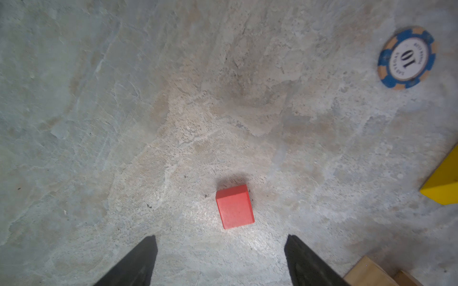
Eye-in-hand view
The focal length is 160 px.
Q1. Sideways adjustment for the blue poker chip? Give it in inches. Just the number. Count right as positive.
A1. 5.7

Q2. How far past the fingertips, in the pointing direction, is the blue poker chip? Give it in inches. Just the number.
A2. 3.1

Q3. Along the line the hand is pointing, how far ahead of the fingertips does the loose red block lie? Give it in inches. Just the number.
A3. 1.8

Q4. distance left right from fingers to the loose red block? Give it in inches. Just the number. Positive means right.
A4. 0.5

